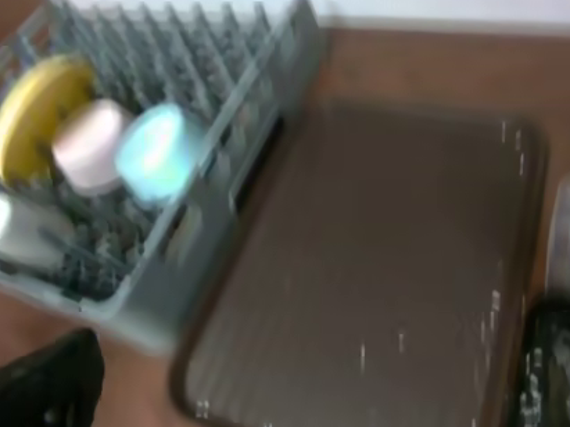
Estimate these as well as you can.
Is it the surface at <494, 332> or the surface at <432, 143> that's closer to the camera?
Answer: The surface at <494, 332>.
Is it the surface at <386, 264> or the surface at <65, 322> that's closer to the camera?
Answer: The surface at <386, 264>.
Is it the surface at <533, 333> or the surface at <214, 64> that's closer to the camera?
Answer: The surface at <533, 333>.
